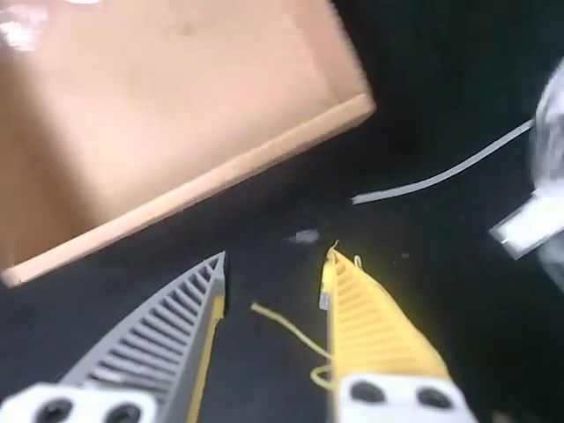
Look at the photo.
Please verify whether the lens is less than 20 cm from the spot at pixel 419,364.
yep
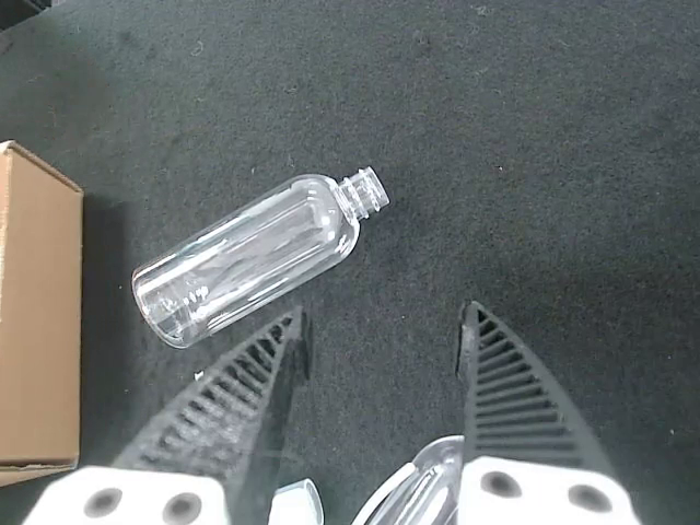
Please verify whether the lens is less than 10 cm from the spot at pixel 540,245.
nope
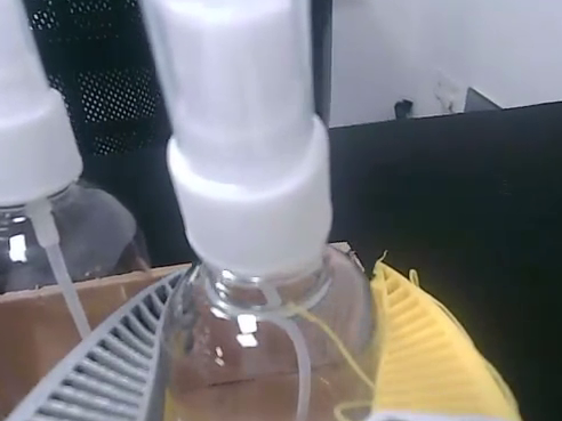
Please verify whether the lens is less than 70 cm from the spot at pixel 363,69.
nope
